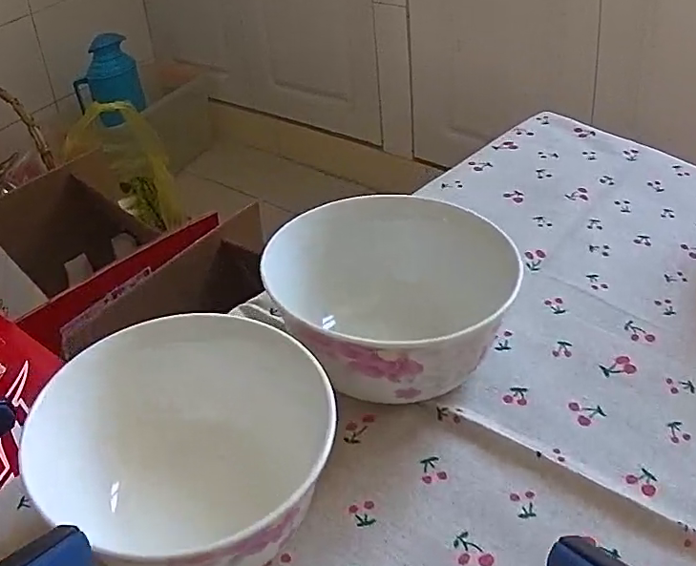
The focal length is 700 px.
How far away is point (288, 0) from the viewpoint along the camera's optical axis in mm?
1444

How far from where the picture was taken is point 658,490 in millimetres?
260

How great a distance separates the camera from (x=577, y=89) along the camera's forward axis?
1.12 meters

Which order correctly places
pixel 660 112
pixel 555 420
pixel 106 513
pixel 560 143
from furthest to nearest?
pixel 660 112 > pixel 560 143 > pixel 555 420 > pixel 106 513

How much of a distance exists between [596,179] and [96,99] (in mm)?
1393

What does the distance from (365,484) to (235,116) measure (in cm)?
157.5

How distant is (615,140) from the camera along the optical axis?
49.2cm

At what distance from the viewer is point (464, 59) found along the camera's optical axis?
4.067 ft

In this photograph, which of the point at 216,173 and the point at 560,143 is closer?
the point at 560,143

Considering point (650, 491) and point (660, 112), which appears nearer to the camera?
point (650, 491)

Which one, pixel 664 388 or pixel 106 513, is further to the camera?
pixel 664 388

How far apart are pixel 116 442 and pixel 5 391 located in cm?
32.4

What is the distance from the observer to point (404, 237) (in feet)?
1.12

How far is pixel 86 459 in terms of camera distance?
0.25m

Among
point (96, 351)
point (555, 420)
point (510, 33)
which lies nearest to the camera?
point (96, 351)

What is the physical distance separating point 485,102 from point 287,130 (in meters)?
0.56

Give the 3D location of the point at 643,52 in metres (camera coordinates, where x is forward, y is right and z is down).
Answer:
(0.998, 0.455, -0.366)

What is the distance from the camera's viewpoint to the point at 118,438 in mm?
265

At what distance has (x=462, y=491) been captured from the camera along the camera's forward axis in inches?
10.57

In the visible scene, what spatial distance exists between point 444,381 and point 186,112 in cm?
155.1

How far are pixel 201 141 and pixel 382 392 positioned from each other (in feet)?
5.19

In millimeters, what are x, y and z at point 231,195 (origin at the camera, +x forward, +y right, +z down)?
(1614, -265, -204)

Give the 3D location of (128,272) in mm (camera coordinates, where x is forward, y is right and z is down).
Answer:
(790, -250, -15)
